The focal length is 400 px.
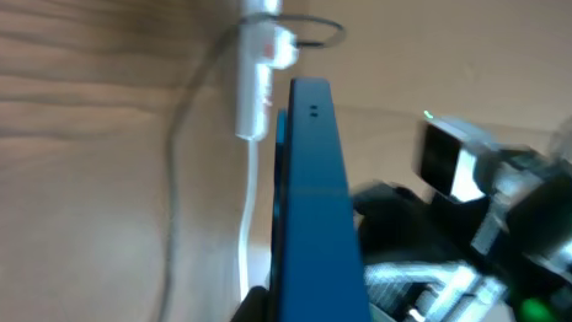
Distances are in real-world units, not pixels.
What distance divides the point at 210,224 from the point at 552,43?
0.73 m

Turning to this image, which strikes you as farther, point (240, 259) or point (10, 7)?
point (240, 259)

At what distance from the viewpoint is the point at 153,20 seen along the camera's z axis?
30.9 cm

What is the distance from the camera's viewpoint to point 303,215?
0.267 ft

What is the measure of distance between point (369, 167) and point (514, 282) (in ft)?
2.14

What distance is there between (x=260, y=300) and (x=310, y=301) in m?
0.02

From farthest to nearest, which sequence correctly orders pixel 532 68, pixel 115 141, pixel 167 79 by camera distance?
pixel 532 68
pixel 167 79
pixel 115 141

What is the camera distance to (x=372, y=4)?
0.84 meters

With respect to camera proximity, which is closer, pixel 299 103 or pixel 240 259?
pixel 299 103

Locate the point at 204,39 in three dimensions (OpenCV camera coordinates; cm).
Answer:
(-8.1, -12.1, 40.2)

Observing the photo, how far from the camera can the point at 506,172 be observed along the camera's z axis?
229 mm

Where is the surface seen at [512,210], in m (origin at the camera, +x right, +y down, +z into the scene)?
(0.163, 0.036, 0.281)

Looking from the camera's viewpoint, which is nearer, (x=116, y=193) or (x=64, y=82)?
(x=64, y=82)

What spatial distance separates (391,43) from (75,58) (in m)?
0.73

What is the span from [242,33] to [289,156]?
43.7cm

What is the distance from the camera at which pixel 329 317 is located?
0.203 ft

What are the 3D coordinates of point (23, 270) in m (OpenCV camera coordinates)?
(-0.142, 0.060, 0.218)

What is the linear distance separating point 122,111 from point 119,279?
13.0 cm

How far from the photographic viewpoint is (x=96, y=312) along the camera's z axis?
0.944 feet

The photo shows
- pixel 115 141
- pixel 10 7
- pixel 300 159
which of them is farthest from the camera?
pixel 115 141

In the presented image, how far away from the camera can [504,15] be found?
772mm

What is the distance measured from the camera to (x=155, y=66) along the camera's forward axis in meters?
0.32

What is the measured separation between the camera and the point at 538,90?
0.79 m
